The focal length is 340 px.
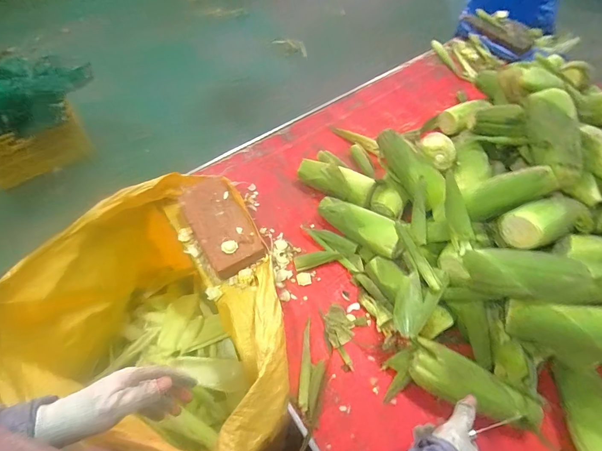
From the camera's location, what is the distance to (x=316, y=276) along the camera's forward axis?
0.715m

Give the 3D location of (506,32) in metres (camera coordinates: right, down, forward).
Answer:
(0.641, -0.604, 1.085)

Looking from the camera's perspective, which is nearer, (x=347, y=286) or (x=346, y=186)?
(x=347, y=286)

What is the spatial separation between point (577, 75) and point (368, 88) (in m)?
0.492

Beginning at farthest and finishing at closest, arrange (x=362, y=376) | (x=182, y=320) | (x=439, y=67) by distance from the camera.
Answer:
(x=439, y=67) → (x=182, y=320) → (x=362, y=376)

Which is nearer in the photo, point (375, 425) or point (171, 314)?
point (375, 425)

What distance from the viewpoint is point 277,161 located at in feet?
2.938

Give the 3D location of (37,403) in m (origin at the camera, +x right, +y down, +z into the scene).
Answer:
(-0.282, 0.191, 0.349)

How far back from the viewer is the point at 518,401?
0.532m

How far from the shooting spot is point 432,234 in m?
0.664

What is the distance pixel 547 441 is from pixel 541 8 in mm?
1536

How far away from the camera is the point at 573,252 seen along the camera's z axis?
0.552m

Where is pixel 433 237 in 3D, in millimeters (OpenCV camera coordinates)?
(255, 22, 664)

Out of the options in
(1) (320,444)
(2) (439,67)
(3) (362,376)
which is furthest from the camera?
(2) (439,67)

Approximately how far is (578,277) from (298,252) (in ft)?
1.542

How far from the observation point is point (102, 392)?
0.369m

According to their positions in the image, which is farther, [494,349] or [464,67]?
[464,67]

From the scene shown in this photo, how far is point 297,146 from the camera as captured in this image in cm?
91.4

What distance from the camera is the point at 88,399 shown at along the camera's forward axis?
36.1 centimetres

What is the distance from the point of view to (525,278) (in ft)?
1.726

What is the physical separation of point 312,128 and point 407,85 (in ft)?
1.149

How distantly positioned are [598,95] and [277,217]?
0.748 m

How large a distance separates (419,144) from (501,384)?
0.522 m
